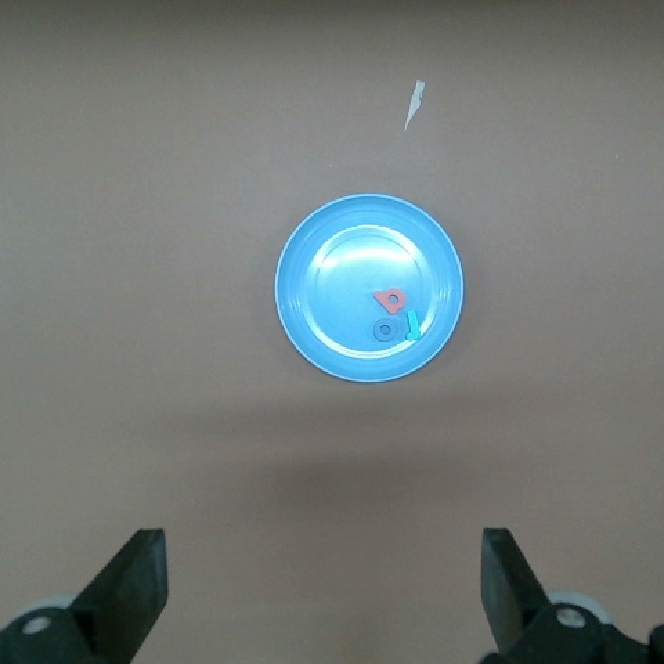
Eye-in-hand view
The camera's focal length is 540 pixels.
Prompt: tcp to the blue plate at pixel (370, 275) along the approach axis, how far
a: 201 mm
b: 427 mm
Response: b

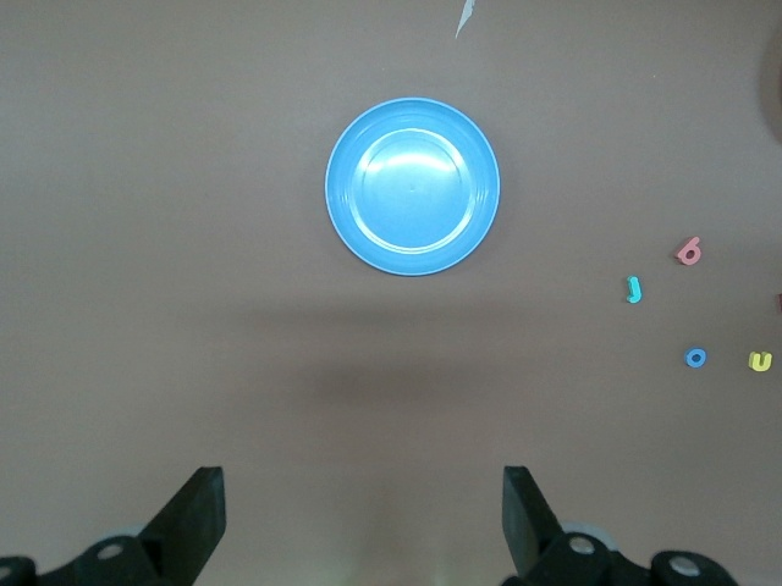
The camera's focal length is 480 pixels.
Prompt: tcp to the blue plate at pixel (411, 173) along the approach axis, how far
a: 256 mm
b: 635 mm
c: 403 mm
d: 162 mm
Response: c

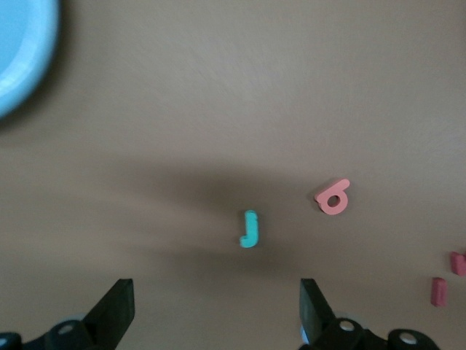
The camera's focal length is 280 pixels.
Prompt: tcp to the blue plate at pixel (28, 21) along the approach axis, how far
a: 91 mm
b: 35 mm
c: 57 mm
Response: c

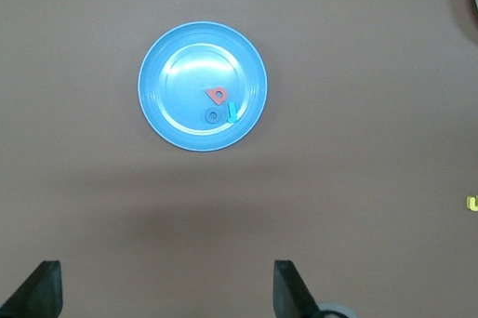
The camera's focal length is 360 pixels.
Prompt: tcp to the blue plate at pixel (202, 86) along the approach axis, how far
a: 585 mm
b: 296 mm
c: 416 mm
d: 823 mm
Response: c

